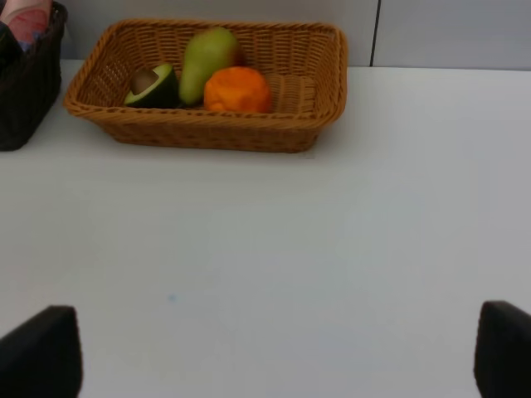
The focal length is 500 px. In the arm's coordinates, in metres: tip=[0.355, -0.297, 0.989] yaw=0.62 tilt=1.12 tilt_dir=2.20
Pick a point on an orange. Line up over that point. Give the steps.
Orange: at (238, 89)
Where the gripper would land: below the image
Gap right in the image ~ -0.033 m
Gap up in the image ~ 0.387 m
Image right, in the arm's axes = (cos(yaw), sin(yaw)) = (cos(0.62), sin(0.62)) = (0.814, 0.581)
Image up, in the arm's axes = (-sin(yaw), cos(yaw)) = (-0.581, 0.814)
Move = gap right * image right + gap up * image up = -0.033 * (0.814, 0.581) + 0.387 * (-0.581, 0.814) = (-0.252, 0.296) m
Target = tip + move = (0.355, -0.297) + (-0.252, 0.296) = (0.103, -0.001) m
Distance to move = sqrt((-0.252)**2 + 0.296**2) = 0.389 m
Lined up before moving (within 0.02 m)? 0.389 >= 0.02, so no
